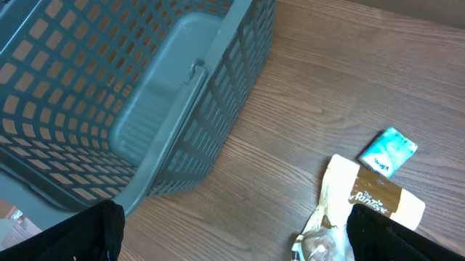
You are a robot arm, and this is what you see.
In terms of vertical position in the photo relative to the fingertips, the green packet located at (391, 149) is further up.
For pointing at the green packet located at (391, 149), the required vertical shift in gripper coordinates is down.
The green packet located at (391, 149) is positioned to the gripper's right.
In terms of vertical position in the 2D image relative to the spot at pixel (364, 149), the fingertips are further down.
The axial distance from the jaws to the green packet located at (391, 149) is 25.6 centimeters.
